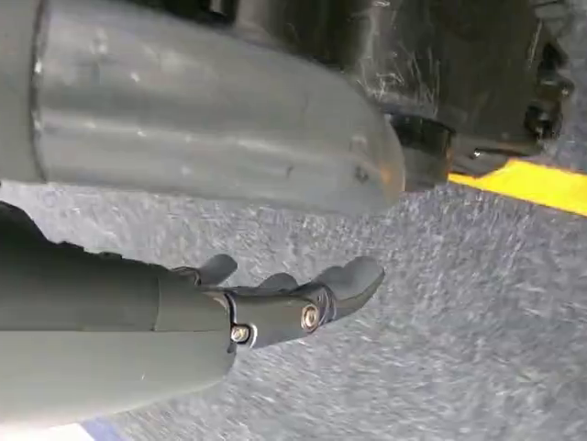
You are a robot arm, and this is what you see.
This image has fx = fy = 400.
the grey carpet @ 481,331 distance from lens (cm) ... 72.7
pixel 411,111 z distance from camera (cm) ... 23.0
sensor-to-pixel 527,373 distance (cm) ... 69.8
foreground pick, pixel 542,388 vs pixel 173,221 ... pixel 542,388
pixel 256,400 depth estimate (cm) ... 96.7
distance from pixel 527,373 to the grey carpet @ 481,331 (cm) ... 9.7
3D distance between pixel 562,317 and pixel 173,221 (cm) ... 88.1
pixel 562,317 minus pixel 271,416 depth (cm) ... -28.0
